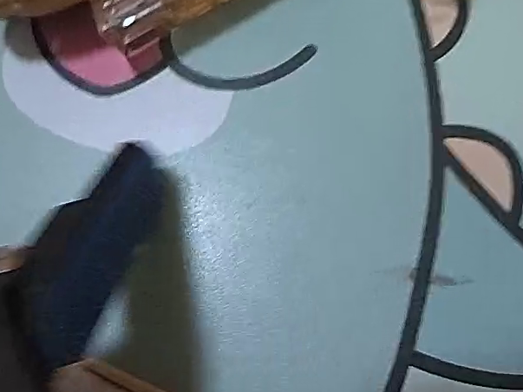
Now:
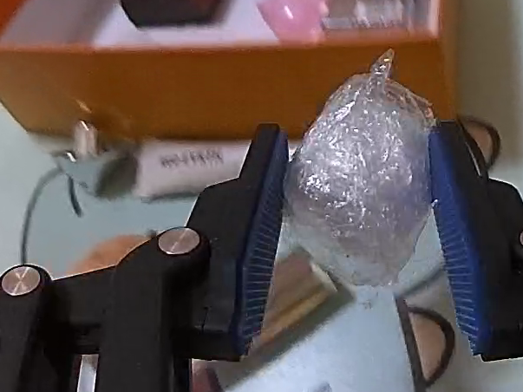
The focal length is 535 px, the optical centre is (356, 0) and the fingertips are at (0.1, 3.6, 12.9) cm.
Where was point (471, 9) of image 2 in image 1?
out of view
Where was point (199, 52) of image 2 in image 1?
out of view
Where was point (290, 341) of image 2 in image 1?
out of view
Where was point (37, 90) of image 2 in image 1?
out of view
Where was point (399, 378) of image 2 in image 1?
[402, 45]
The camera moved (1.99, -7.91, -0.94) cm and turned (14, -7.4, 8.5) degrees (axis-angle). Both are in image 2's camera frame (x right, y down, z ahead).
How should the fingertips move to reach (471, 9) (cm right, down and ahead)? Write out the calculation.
Match in image 1: out of view, so can't triangulate
Depth by eye ≈ 26.3 cm
Right of the camera = (x - centre x) × depth / focal length = (471 - 356) × 26.3 / 535 = 5.7 cm
Down from the camera = (y - centre y) × depth / focal length = (9 - 0) × 26.3 / 535 = 0.4 cm
Offset = (right, down, depth) - fingertips = (5.7, 0.4, 26.3) - (0.1, 3.6, 12.9) = (5.6, -3.2, 13.4) cm
Between the fingers? no
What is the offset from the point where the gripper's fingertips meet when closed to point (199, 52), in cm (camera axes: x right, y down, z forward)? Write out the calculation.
Match in image 1: out of view, so can't triangulate
Depth by eye ≈ 17.7 cm
Right of the camera ≈ -5.4 cm
Down from the camera ≈ 1.8 cm
Offset = (right, down, depth) - fingertips = (-5.4, 1.8, 17.7) - (0.1, 3.6, 12.9) = (-5.5, -1.8, 4.8) cm
Between the fingers? no
